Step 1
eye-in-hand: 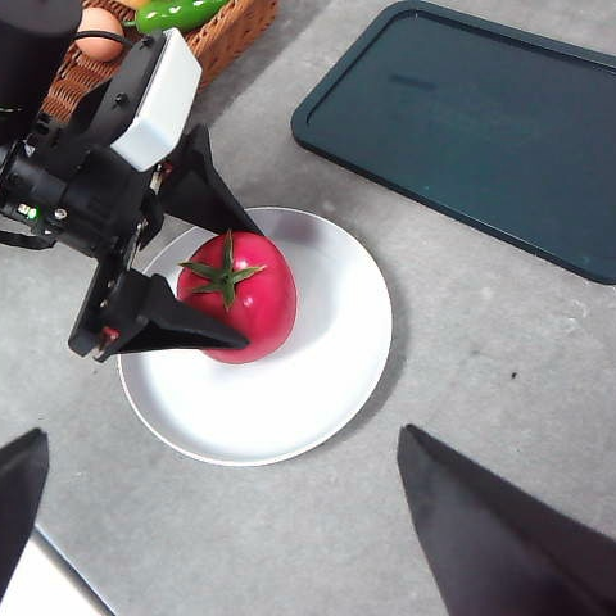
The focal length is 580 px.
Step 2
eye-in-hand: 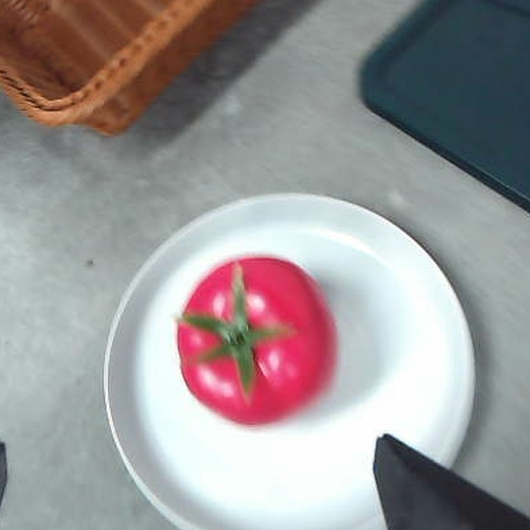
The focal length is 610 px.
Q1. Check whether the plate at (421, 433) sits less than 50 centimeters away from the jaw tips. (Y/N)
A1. Y

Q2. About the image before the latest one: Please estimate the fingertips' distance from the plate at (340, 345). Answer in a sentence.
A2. The Euclidean distance from the gripper fingertips to the plate at (340, 345) is 26.1 centimeters.

